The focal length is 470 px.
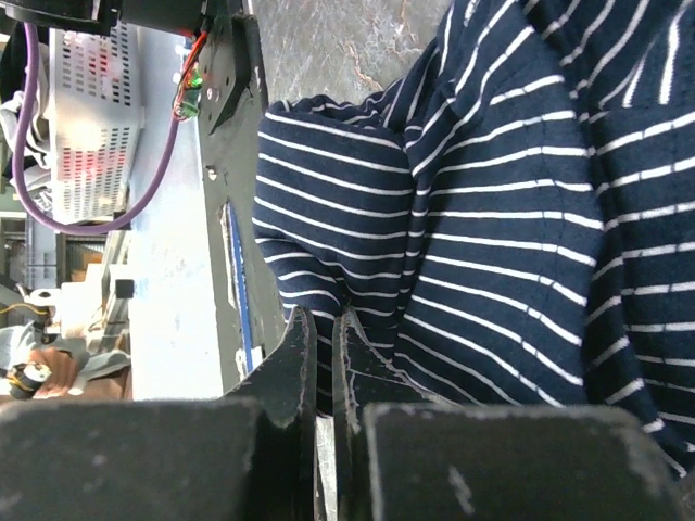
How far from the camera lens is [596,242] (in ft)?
0.348

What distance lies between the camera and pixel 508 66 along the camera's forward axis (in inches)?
4.59

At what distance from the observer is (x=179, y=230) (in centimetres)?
43.7

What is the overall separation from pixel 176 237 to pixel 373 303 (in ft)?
1.152

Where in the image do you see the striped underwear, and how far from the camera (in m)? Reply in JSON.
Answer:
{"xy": [527, 217], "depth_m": 0.118}

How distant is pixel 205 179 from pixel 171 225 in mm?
136

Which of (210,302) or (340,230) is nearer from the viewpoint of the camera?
(340,230)

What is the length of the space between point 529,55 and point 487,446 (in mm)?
107

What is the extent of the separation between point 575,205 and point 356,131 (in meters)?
0.061

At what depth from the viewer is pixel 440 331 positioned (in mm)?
141

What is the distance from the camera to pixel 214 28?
323mm

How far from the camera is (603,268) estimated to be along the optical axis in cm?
10.9

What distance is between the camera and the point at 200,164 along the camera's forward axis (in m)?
0.374

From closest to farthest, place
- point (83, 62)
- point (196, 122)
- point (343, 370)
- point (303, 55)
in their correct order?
point (343, 370) → point (303, 55) → point (196, 122) → point (83, 62)

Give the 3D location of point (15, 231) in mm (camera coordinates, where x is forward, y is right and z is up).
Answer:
(3215, -2342, 203)

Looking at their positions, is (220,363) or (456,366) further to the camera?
(220,363)

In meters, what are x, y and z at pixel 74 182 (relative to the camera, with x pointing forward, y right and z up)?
(0.664, -0.396, 0.112)

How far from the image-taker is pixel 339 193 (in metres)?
0.138
